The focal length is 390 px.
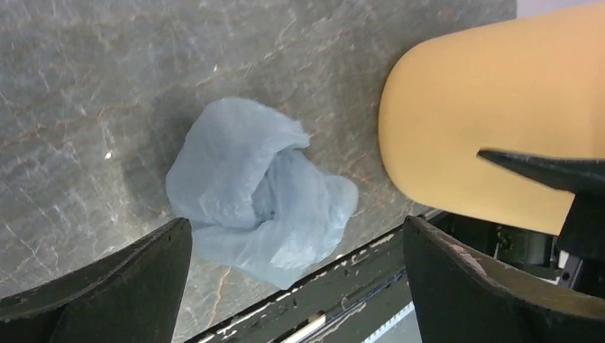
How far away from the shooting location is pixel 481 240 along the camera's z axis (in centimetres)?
54.2

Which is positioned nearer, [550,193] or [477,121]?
[550,193]

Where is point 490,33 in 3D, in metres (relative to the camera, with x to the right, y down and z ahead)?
(0.201, -0.147, 0.417)

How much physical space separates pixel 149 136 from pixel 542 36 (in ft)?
1.226

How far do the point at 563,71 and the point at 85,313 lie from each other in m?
0.412

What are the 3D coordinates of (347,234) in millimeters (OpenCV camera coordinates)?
(50, 70, 437)

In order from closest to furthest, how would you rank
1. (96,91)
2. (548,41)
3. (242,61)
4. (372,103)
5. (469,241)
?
(96,91) → (242,61) → (548,41) → (372,103) → (469,241)

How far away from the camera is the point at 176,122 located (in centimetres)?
29.1

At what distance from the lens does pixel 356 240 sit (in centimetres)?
45.0

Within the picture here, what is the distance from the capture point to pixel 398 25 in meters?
0.466

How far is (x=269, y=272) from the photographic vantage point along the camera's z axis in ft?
0.796

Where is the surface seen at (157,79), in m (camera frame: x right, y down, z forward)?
(-0.104, -0.066, 0.278)

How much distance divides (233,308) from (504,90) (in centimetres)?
33.0

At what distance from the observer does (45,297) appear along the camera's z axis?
7.3 centimetres

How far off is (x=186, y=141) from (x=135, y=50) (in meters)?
0.070

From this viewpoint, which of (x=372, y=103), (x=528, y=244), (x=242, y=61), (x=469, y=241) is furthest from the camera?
(x=469, y=241)

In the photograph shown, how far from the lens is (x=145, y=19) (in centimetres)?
26.8

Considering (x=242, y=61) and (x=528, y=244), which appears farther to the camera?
(x=528, y=244)

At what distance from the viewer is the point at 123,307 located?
8.9 cm

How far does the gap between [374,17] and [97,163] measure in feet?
1.065

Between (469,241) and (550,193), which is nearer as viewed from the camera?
(550,193)

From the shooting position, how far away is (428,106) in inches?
16.13

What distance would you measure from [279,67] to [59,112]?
180 millimetres
